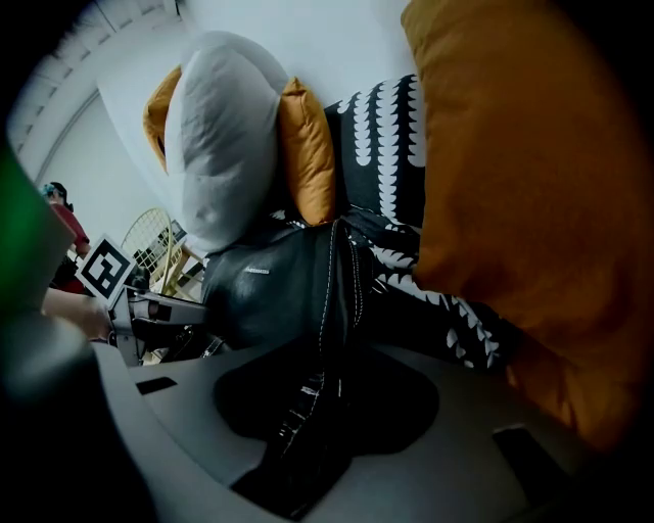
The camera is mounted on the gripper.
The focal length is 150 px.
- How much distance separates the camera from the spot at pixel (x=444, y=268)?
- Approx. 11.2 centimeters.
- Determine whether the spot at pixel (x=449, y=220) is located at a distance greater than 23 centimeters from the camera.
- No.
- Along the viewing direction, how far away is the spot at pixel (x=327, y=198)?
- Approx. 36.7 centimeters.
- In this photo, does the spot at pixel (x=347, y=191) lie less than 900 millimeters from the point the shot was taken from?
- Yes.
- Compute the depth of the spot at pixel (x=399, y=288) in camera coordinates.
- Approx. 20.0 centimeters.
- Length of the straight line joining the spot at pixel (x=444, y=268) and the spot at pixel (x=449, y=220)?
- Approx. 4.0 centimeters.
